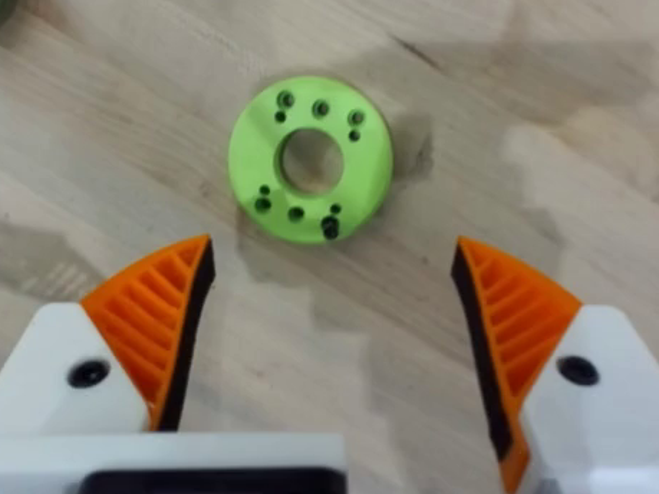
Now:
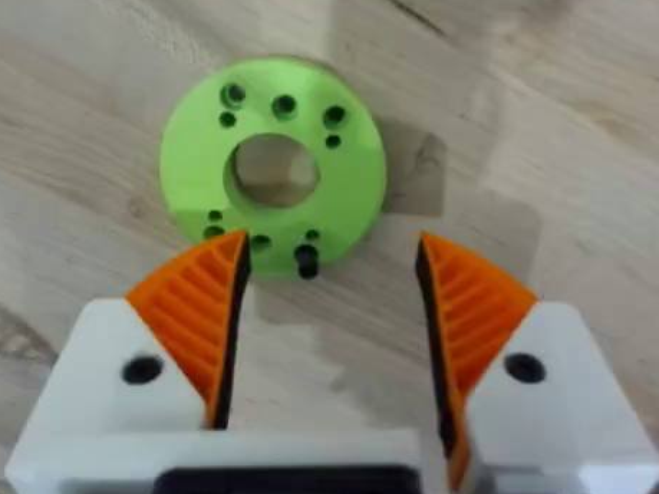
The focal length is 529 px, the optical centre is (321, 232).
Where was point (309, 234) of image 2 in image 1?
[333, 208]
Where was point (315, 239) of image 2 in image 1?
[337, 212]
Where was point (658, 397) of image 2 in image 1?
hidden
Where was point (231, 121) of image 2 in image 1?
[283, 118]
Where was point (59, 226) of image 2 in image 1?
[144, 202]
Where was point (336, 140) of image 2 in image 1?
[357, 134]
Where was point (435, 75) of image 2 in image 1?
[433, 96]
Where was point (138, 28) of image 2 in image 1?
[222, 55]
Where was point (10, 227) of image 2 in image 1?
[106, 202]
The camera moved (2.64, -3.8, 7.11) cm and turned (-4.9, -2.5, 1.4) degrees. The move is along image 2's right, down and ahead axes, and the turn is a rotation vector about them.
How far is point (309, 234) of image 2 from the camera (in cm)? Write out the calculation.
Same point in image 1: (333, 208)
Lens distortion: small
Without the rotation = (333, 208) rotated by (4.9, 2.5, -1.4) degrees = (355, 162)
Parallax in y = 162 − 234 = -72 px
Pixels from centre = 162 − 232 = -70 px
Depth = (focal length × move down − pixels from centre × move ahead) ÷ parallax = (529 × (-3.8) − (-70) × 7.11) ÷ (-72) = (-2010.2 − (-497.7)) ÷ (-72) = -1512.5 ÷ (-72) = 21.0 cm
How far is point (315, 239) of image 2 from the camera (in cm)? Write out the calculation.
Same point in image 1: (337, 212)
Lens distortion: small
Without the rotation = (337, 212) rotated by (4.9, 2.5, -1.4) degrees = (359, 166)
Parallax in y = 166 − 239 = -73 px
Pixels from centre = 166 − 232 = -66 px
Depth = (focal length × move down − pixels from centre × move ahead) ÷ parallax = (529 × (-3.8) − (-66) × 7.11) ÷ (-73) = (-2010.2 − (-469.26)) ÷ (-73) = -1540.94 ÷ (-73) = 21.1 cm
